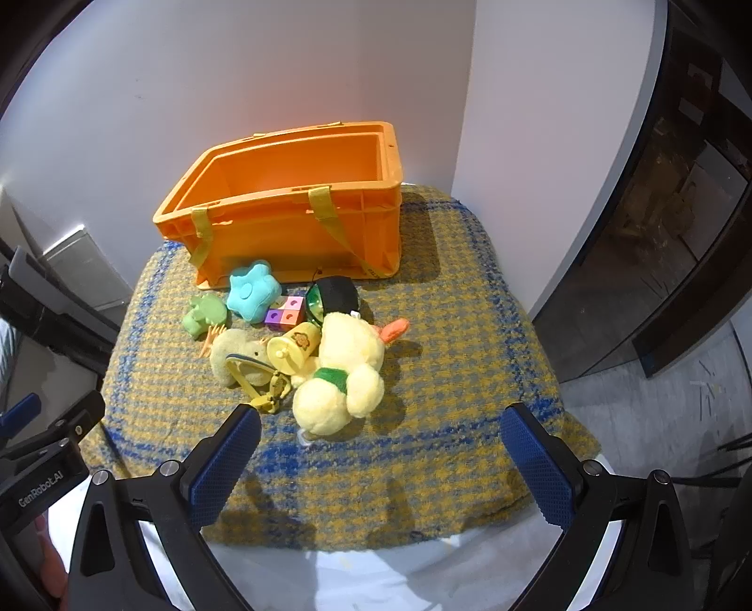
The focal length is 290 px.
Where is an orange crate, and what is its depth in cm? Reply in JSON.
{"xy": [252, 185], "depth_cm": 40.8}
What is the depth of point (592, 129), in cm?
16.8
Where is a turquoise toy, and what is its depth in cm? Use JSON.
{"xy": [254, 289], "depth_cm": 32.0}
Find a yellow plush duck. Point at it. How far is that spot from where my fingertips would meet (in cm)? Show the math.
Where the fingertips would meet: pixel (384, 401), depth: about 12.9 cm
Yellow plush duck: pixel (346, 389), depth: about 24.6 cm
Ahead = object depth - fingertip depth = 24.6 - 12.9 = 11.7 cm
Right of the fingertips: about -3.3 cm
Down from the fingertips: about 2.2 cm
Distance = sqrt(ahead^2 + right^2 + down^2) = sqrt(11.7^2 + (-3.3)^2 + 2.2^2) = 12.4 cm
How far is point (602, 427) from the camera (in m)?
0.701
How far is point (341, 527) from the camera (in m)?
0.216
